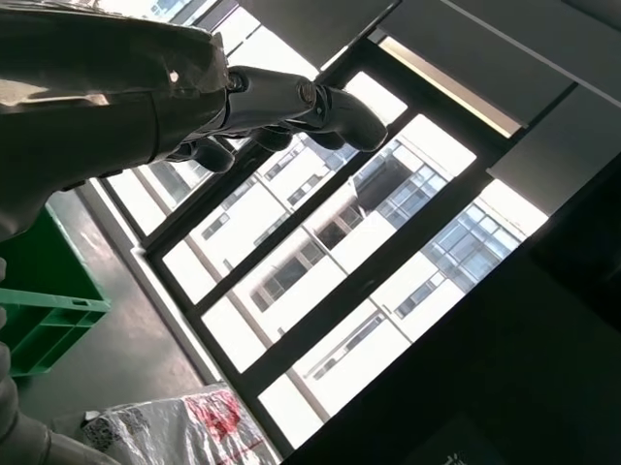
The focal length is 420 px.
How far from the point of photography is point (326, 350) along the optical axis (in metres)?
2.81

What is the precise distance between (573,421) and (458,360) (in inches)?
2.86

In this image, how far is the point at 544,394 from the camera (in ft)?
0.92

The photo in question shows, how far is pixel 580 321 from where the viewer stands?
0.29 meters

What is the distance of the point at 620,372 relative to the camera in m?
0.27

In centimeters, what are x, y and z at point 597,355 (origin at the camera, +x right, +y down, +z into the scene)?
(18.1, 7.8, 27.9)

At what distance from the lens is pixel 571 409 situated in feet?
0.90

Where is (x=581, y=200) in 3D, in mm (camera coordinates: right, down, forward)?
(188, -23, 307)

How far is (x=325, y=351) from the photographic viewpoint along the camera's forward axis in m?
2.81

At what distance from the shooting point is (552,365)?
283mm

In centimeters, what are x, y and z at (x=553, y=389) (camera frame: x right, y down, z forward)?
(15.5, 10.1, 27.9)

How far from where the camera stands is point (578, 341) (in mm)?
283

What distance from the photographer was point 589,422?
0.27 meters
